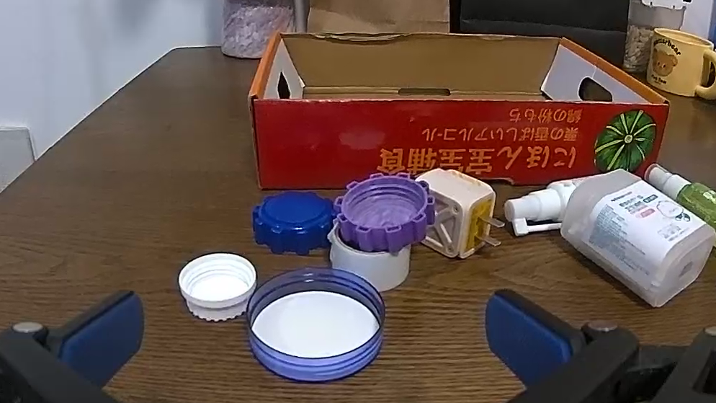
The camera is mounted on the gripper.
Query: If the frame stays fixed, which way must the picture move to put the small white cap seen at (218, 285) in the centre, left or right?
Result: Right
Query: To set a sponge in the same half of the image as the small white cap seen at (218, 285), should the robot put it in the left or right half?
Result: Left
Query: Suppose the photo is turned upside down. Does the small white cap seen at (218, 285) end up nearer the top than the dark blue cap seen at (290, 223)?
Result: Yes
